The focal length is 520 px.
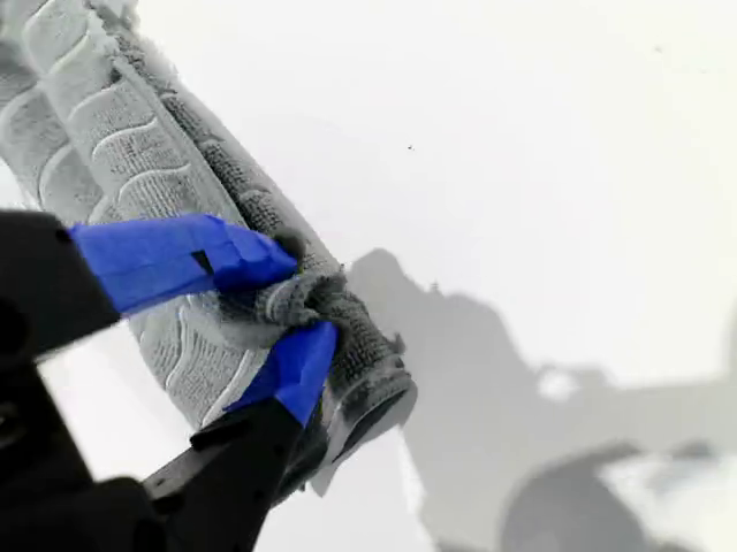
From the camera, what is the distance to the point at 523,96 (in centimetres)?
13.1

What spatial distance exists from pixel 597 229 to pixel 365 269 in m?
0.068

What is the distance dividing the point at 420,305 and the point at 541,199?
4.7 centimetres

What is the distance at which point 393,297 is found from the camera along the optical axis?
162 millimetres

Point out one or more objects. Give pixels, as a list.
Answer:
- towel (138, 150)

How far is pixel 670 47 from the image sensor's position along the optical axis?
11.5 centimetres

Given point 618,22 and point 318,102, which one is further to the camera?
point 318,102

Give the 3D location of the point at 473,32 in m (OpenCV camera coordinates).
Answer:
(0.026, -0.062, 0.134)

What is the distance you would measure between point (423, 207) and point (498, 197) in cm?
2.3

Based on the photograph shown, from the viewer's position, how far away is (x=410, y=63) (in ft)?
0.476

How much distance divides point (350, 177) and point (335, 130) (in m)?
0.015

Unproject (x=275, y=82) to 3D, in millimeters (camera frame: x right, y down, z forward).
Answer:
(-32, -64, 172)

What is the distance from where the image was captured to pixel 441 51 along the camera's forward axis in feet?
0.457

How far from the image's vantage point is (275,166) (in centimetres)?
17.8

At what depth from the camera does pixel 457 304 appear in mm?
151

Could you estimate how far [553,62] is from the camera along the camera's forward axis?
126mm

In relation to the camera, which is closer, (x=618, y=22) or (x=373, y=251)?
(x=618, y=22)
